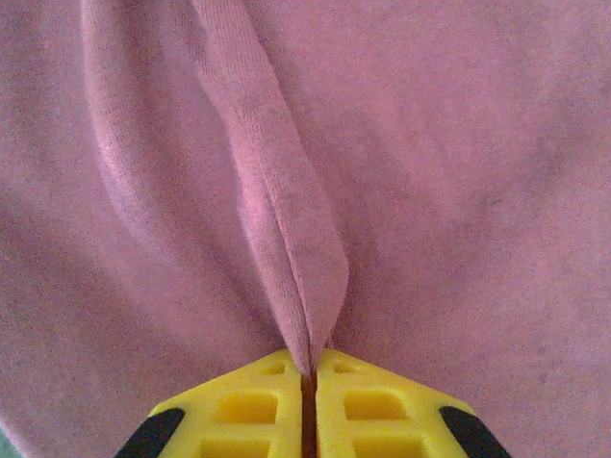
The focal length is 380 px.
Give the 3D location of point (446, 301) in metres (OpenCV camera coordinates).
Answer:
(0.034, 0.018, 0.090)

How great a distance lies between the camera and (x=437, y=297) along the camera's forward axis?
90 millimetres

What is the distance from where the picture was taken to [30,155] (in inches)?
3.49

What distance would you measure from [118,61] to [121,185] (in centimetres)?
2.8

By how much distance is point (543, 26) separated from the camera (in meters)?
0.084

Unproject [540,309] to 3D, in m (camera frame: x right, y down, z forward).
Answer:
(0.057, 0.019, 0.090)

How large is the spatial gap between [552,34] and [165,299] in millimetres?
110

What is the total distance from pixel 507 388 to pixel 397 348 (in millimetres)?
30

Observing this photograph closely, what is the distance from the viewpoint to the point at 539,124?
0.085m

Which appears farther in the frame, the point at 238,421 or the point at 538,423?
the point at 538,423

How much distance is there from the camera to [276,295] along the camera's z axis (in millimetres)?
83

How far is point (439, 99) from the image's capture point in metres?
0.084

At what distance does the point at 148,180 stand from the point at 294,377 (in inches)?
2.15

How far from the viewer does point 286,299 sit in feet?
0.269

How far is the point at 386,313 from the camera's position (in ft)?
0.299

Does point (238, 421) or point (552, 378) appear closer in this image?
point (238, 421)

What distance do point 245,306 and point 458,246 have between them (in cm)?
5.3

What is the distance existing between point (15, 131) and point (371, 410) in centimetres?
10.0

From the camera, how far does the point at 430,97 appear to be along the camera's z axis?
84 millimetres

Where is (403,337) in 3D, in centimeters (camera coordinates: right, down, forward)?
(2.4, 2.7, 9.2)
